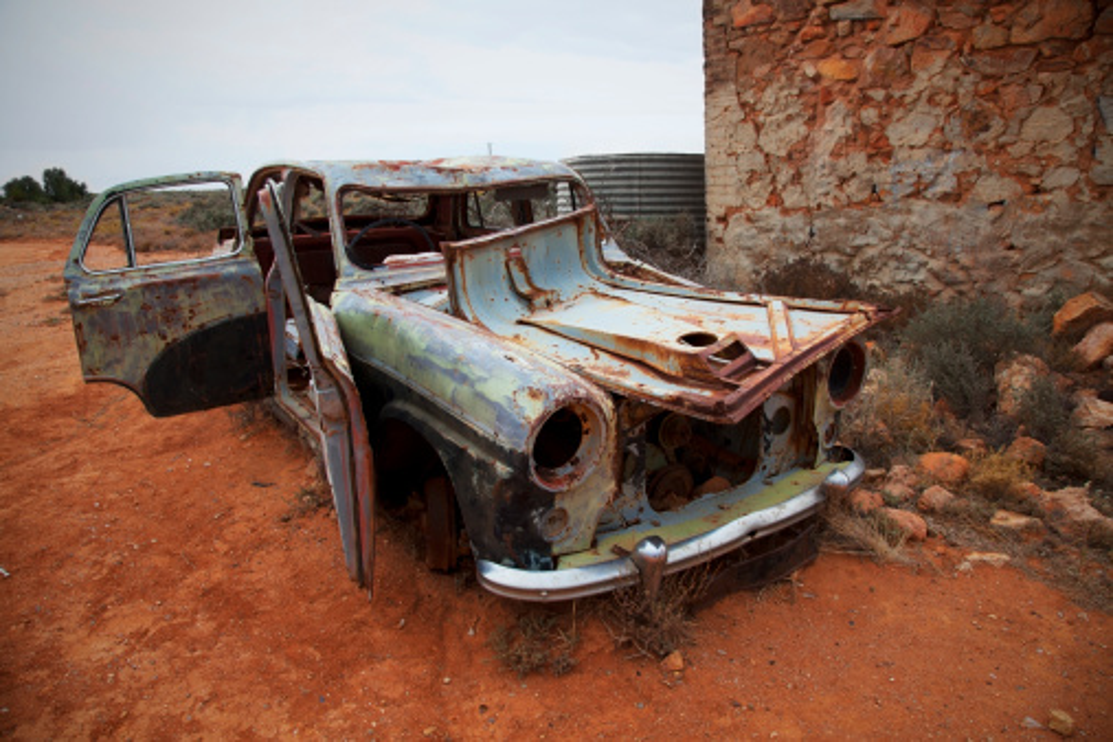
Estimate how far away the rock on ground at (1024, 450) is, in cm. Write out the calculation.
Edge pixels: (1009, 444), (1044, 460)
Physical size ≈ 20.2 cm
Size in the image = sqrt((1044 - 1009)^2 + (460 - 444)^2) = 38 px
Focal length ≈ 670 px
Distance = focal length * physical size / size in the image = 670 * 20.2 / 38 = 356.2 cm
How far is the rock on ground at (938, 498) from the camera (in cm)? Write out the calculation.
Edge pixels: (917, 498), (955, 498)
Physical size ≈ 18.5 cm
Size in the image = 955 - 917 = 38 px
Distance = focal length * physical size / size in the image = 670 * 18.5 / 38 = 326.2 cm
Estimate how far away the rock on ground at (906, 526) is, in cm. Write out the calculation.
Edge pixels: (887, 507), (922, 540)
Physical size ≈ 21.9 cm
Size in the image = sqrt((922 - 887)^2 + (540 - 507)^2) = 48 px
Distance = focal length * physical size / size in the image = 670 * 21.9 / 48 = 305.7 cm
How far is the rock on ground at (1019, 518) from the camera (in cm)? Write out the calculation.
Edge pixels: (990, 516), (1041, 526)
Physical size ≈ 23.6 cm
Size in the image = sqrt((1041 - 990)^2 + (526 - 516)^2) = 52 px
Distance = focal length * physical size / size in the image = 670 * 23.6 / 52 = 304.1 cm
